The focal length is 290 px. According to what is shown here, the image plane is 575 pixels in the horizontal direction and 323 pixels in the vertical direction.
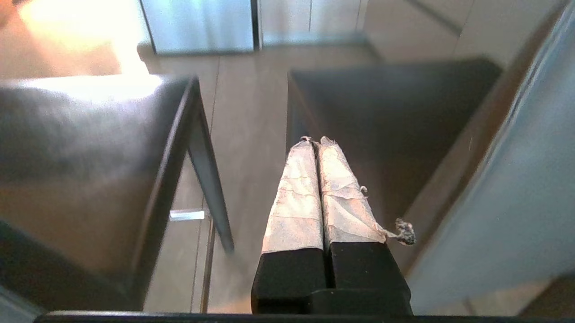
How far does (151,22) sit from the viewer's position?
5.246 ft

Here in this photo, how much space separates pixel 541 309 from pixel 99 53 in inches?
87.70

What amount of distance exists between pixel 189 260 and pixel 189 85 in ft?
1.867

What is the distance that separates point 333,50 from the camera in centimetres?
186.0

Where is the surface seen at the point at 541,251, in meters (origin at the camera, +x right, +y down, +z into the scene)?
(0.199, 0.068, 0.228)

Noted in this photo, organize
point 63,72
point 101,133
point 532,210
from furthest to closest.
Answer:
point 63,72 > point 101,133 > point 532,210

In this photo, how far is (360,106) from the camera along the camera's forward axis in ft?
1.453

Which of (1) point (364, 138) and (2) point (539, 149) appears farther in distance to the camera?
(1) point (364, 138)

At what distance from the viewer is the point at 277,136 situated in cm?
124.1

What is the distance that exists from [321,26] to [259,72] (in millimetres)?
533

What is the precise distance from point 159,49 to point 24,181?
167.8 cm

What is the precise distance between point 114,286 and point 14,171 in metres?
0.198

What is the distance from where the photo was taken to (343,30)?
1827 mm

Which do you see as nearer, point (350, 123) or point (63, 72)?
point (350, 123)

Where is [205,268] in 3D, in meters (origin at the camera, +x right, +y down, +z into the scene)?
(-0.234, 0.288, 0.817)

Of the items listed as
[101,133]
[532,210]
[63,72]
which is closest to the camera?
[532,210]

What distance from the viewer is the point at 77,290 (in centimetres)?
16.6

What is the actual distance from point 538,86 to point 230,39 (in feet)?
5.915

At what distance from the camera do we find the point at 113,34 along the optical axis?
1.931 m

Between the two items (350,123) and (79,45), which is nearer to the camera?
(350,123)

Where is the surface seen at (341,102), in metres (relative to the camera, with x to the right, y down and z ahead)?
(0.081, -0.099, 0.452)

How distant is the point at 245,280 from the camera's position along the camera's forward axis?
0.796 metres

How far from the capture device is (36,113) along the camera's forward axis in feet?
1.198
